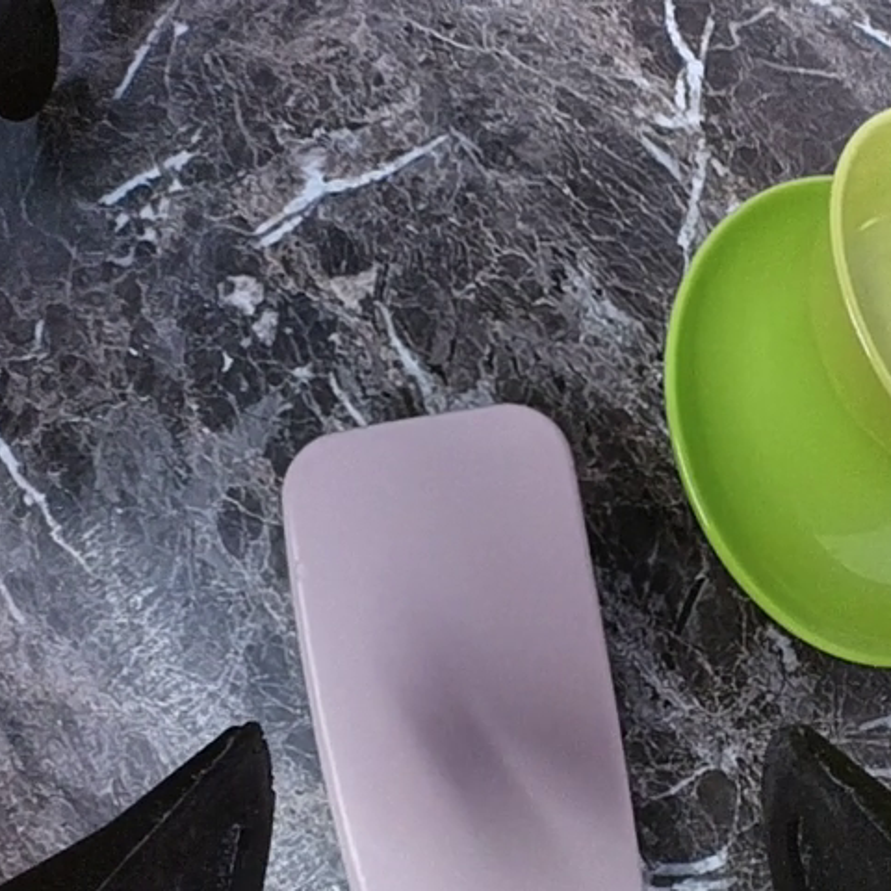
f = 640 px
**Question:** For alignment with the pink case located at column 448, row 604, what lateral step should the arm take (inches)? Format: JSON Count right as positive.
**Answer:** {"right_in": -0.6}

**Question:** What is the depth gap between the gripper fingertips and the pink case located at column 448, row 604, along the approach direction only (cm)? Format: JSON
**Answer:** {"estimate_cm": 4.5}

